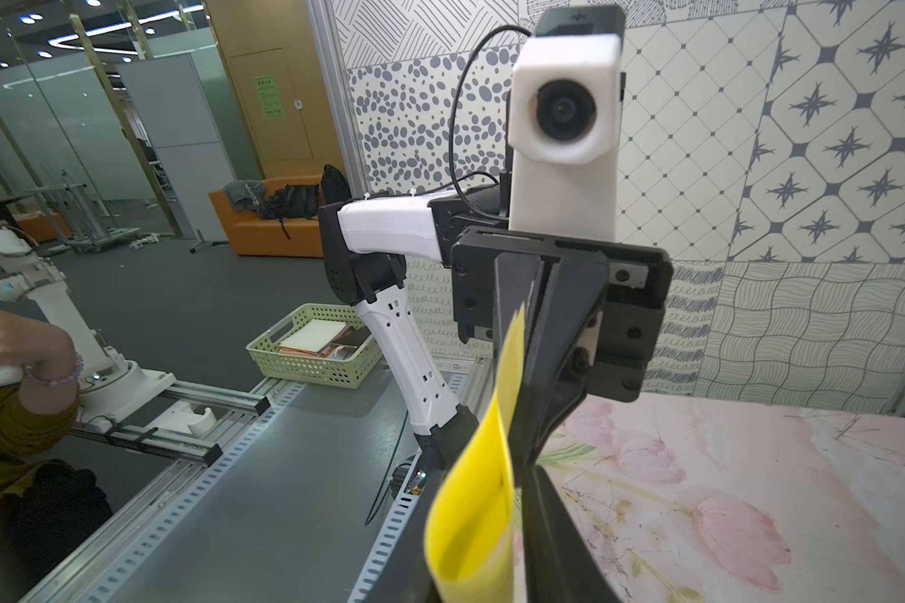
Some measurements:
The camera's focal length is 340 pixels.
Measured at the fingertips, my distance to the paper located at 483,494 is 0.032 metres.
